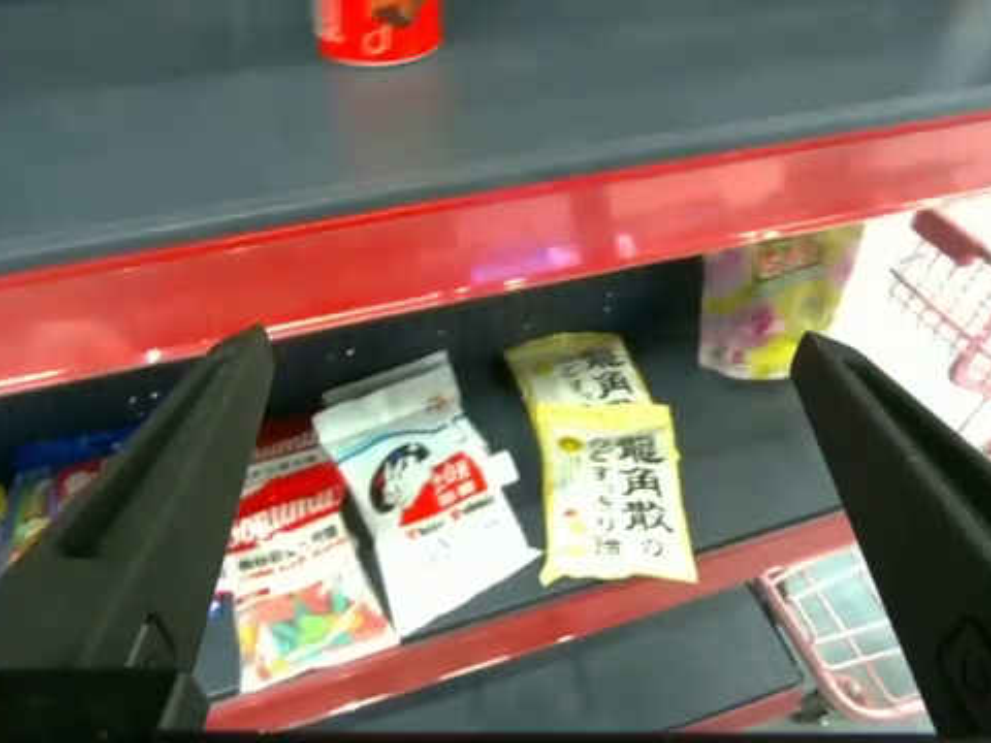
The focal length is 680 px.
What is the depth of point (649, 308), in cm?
78.4
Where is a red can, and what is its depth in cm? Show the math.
Position in the image: (374, 31)
Edge pixels: (316, 33), (440, 33)
Size in the image = 440 - 316 = 124 px
Real size ~ 6.2 cm
Depth = focal length * real size / size in the image = 680 * 6.2 / 124 = 34.0 cm
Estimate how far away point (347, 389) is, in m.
0.70
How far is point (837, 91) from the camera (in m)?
0.30
